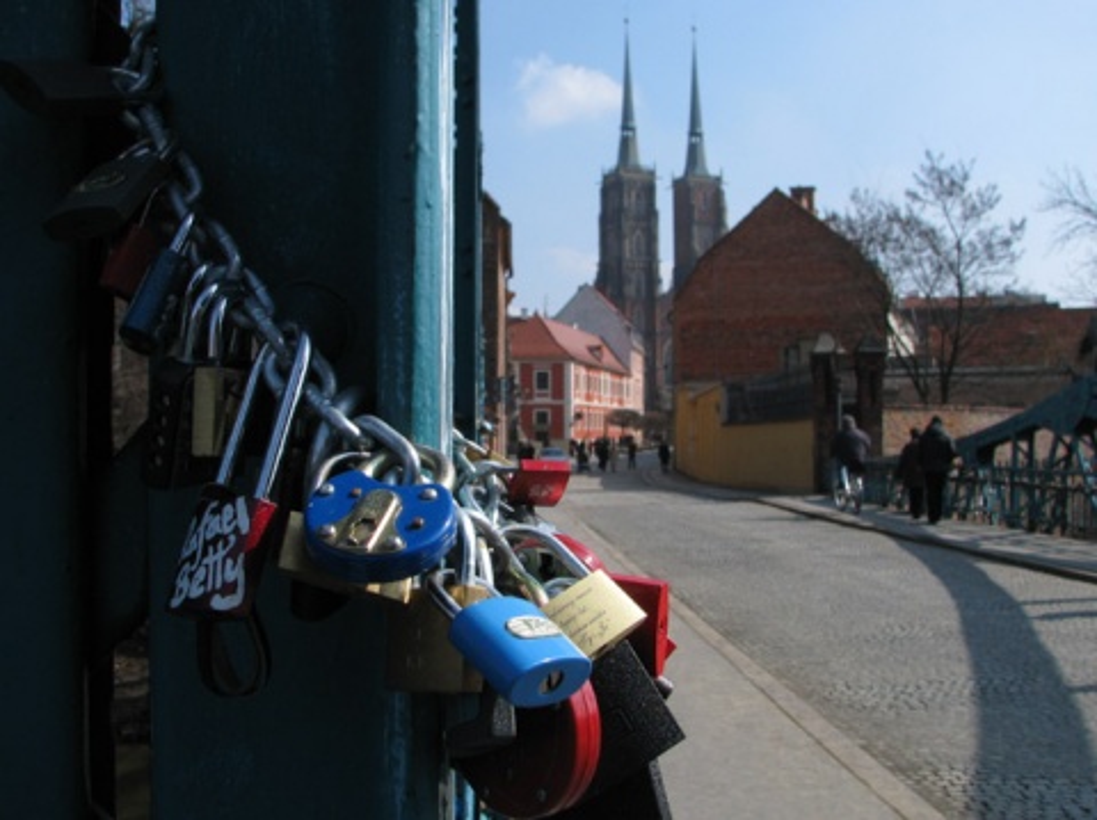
[INFO] longest extent of the padlock near (x=234, y=512) (cm): 12.3
[INFO] est. length of the brass padlock near (x=215, y=373) (cm): 7.7
[INFO] the blue padlock near (x=380, y=524) width (cm): 6.6
